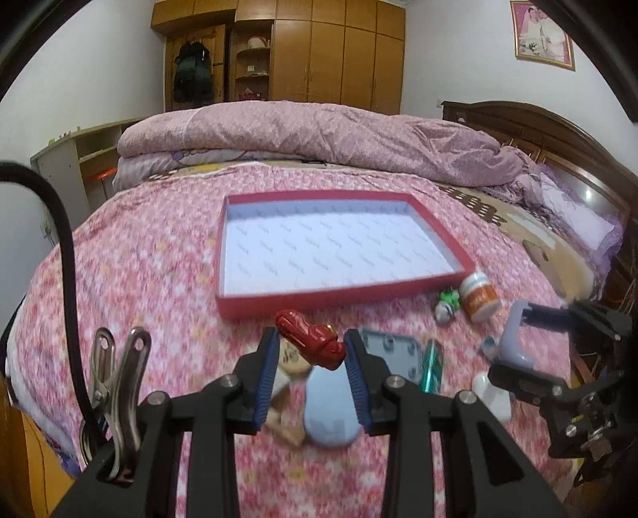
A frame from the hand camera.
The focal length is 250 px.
I'm about to grab the red toy. How wide is it?

0.016 m

Work out how long the red toy is.

0.040 m

